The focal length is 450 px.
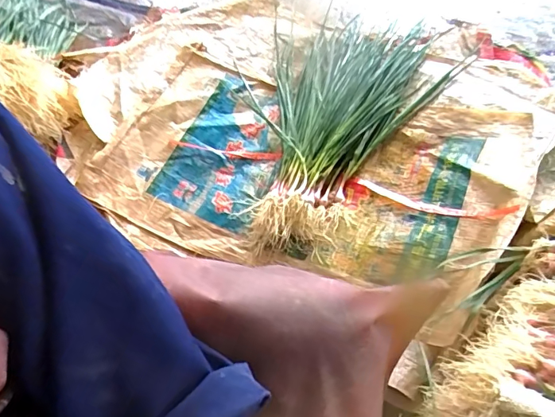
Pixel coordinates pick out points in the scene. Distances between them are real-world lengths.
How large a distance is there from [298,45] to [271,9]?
10.7 centimetres

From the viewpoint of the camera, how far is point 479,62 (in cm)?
95.9

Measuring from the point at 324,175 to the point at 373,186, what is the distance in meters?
0.093

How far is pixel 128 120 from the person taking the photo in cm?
89.2

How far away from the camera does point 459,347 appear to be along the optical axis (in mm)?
579

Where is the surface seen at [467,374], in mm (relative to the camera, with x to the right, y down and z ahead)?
(225, 196, 533)

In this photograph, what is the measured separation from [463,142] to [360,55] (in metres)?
0.303

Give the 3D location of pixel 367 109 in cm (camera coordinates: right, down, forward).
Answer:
(18.2, -20.0, 91.0)

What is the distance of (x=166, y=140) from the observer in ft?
2.941

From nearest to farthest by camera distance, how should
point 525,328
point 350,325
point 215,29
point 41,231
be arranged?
point 41,231 < point 350,325 < point 525,328 < point 215,29

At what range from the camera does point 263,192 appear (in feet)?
2.893

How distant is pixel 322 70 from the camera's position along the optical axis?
0.990 meters

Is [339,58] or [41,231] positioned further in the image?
[339,58]

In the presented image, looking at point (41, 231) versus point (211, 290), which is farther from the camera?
point (211, 290)

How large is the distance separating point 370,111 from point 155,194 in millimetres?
458

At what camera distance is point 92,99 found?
0.923m

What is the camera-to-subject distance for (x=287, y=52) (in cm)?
101.8

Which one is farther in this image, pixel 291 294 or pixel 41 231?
pixel 291 294

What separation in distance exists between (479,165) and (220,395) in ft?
2.108

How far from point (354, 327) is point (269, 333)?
0.065 meters

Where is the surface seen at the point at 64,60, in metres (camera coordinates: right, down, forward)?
(-0.478, -0.332, 1.009)

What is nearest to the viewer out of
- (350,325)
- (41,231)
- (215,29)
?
(41,231)

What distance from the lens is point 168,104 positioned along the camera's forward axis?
2.996 feet
